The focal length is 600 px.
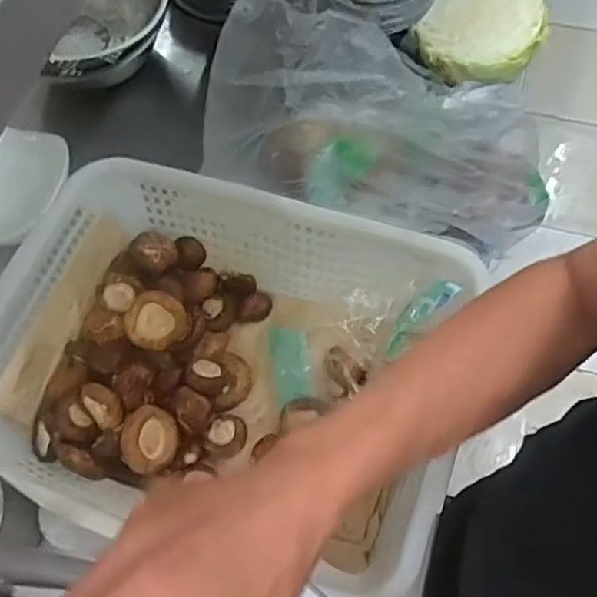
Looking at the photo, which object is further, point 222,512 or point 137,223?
point 137,223

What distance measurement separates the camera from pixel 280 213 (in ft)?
1.802

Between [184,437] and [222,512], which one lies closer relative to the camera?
[222,512]

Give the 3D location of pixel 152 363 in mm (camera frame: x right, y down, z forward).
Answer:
(-132, 61, 553)

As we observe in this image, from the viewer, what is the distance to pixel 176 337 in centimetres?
54.6

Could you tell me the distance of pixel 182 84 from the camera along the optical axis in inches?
33.49

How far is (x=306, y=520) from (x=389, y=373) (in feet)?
0.322

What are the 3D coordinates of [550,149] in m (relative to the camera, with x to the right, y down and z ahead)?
(0.747, -0.435, 1.776)

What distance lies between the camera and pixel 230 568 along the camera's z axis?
25.1 centimetres

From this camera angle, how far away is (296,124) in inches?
21.72

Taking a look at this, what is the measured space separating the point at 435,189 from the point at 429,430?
0.352 meters

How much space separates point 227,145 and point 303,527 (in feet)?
1.388

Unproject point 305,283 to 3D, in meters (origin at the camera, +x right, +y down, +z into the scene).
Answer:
(0.008, -0.012, 0.602)

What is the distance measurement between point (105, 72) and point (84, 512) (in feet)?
1.679

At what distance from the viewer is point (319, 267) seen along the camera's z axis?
0.576 m

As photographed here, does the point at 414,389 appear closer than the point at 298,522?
No

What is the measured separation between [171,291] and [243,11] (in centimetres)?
26.0

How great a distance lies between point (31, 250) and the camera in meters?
0.554

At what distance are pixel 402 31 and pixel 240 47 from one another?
265mm

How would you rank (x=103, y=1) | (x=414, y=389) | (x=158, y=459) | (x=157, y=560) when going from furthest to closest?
(x=103, y=1) → (x=158, y=459) → (x=414, y=389) → (x=157, y=560)

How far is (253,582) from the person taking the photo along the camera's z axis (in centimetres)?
25.2

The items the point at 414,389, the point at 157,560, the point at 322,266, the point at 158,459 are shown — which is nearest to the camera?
the point at 157,560

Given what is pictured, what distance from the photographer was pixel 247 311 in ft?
1.997
